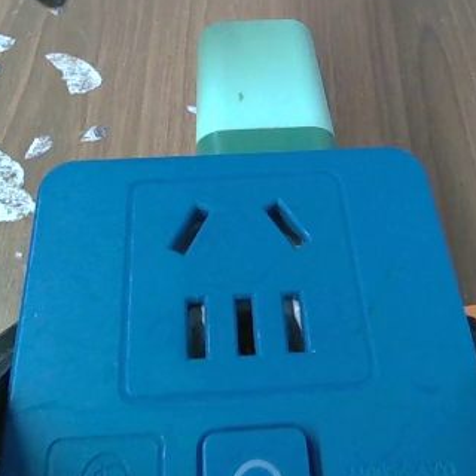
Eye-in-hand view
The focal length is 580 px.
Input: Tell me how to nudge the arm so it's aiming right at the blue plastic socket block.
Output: Left 0.001 meters, up 0.016 meters
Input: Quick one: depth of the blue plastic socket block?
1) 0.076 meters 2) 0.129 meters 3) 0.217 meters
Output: 1) 0.076 meters
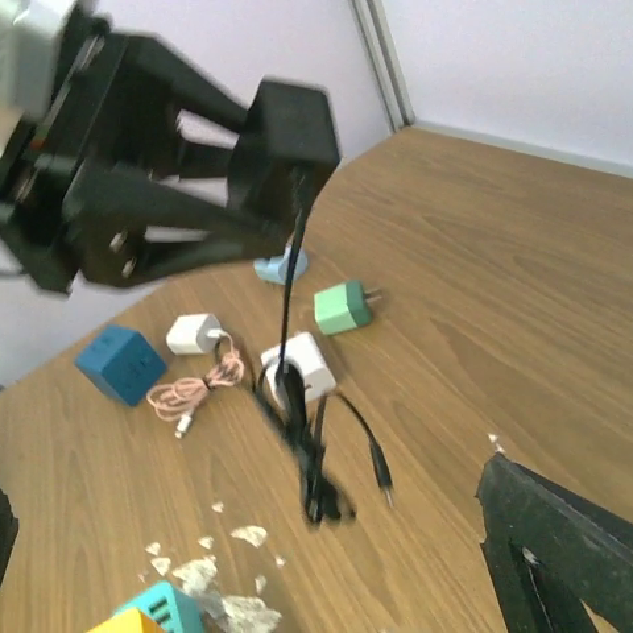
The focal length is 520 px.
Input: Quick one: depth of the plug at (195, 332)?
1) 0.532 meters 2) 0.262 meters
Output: 1) 0.532 meters
